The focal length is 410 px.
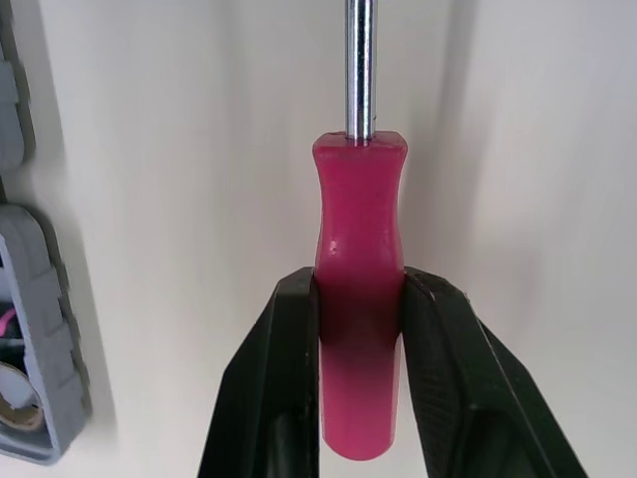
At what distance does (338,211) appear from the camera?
8.4cm

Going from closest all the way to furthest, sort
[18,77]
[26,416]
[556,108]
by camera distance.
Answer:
1. [556,108]
2. [18,77]
3. [26,416]

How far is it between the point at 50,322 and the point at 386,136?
0.508ft

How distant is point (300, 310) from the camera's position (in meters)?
0.074

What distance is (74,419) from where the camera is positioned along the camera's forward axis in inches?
7.12

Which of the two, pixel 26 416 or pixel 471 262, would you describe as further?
pixel 26 416

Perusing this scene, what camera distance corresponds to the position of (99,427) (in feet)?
0.684

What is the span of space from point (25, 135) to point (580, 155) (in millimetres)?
185

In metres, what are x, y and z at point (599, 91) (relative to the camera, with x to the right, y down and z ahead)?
(0.075, -0.039, 0.106)

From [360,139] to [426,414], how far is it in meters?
0.055

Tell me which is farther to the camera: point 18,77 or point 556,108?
point 18,77

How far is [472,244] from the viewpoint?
0.127 metres

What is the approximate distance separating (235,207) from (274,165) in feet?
0.072

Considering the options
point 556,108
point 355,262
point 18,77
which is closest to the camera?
point 355,262

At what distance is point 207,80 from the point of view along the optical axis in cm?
13.2

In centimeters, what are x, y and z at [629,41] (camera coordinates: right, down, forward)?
(7.9, -5.0, 10.1)

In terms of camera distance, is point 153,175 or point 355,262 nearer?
point 355,262

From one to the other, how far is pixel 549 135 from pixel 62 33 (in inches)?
6.16

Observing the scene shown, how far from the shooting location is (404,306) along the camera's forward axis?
0.091 metres

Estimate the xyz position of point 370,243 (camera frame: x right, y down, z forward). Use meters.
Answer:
(0.011, 0.001, 0.084)

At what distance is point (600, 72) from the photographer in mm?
104

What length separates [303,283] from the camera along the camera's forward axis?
84mm
